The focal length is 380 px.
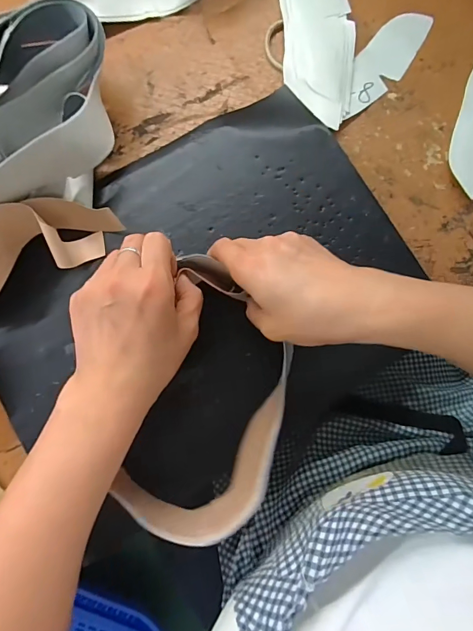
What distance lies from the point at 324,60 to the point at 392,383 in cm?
38.6

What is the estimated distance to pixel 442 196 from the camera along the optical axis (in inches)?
15.77

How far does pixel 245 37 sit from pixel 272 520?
543 millimetres

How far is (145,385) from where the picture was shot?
10.54 inches

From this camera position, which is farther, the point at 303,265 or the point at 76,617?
the point at 76,617

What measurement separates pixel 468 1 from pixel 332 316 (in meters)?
0.472

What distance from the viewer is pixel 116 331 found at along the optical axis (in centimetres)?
25.9

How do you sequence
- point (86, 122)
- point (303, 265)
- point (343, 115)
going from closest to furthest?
1. point (303, 265)
2. point (86, 122)
3. point (343, 115)

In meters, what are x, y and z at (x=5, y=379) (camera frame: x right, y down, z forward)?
(-0.216, 0.059, 0.383)

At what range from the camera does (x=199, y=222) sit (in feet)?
1.276

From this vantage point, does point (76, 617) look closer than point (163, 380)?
No

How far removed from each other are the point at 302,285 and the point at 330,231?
15.6 cm

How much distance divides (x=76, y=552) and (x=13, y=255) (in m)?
0.253

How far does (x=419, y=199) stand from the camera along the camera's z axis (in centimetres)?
40.1

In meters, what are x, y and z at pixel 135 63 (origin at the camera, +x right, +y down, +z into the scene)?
(-0.114, -0.290, 0.430)

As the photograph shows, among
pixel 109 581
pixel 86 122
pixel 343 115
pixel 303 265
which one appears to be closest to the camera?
pixel 303 265

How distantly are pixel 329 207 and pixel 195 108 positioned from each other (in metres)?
0.193

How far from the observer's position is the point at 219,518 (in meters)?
0.318

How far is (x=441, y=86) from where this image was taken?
41.6 centimetres

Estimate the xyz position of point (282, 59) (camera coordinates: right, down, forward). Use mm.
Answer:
(54, -300, 427)

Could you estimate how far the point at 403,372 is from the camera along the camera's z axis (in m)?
0.453

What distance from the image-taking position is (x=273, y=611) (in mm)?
229
